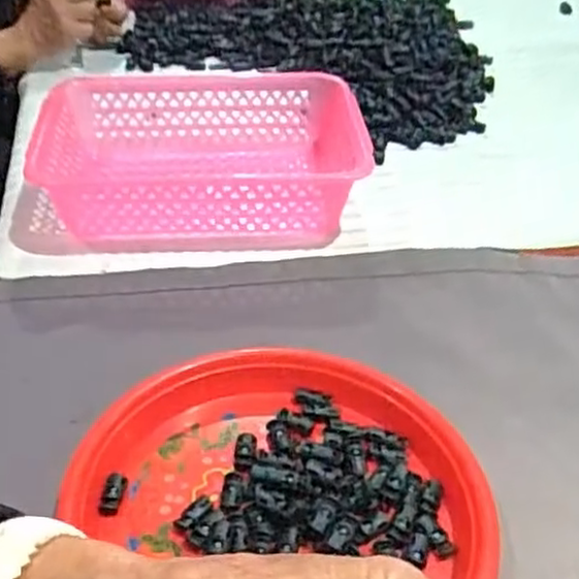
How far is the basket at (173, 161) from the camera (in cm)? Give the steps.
Edge pixels: (24, 161), (374, 161)
Real size ≈ 34.6 cm
Size in pixels = 374 - 24 = 350 px
Focal length ≈ 730 px
Distance from the camera = focal length · real size / size in pixels = 730 · 34.6 / 350 = 72.2 cm
